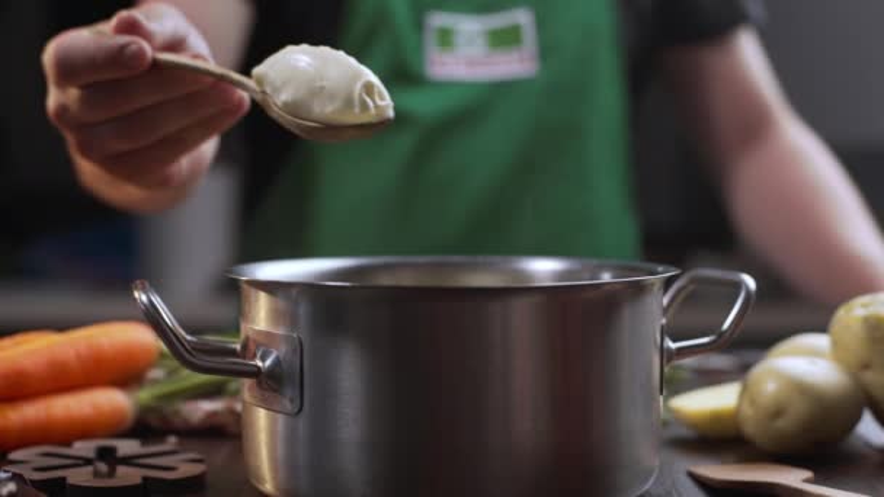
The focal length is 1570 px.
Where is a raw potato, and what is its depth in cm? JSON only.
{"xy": [798, 404], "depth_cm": 74.7}
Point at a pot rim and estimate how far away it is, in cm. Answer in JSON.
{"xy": [528, 265], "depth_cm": 80.0}
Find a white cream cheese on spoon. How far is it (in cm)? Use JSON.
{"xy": [323, 86], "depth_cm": 71.2}
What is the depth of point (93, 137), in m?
0.81
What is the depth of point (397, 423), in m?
0.64
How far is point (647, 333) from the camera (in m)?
0.67
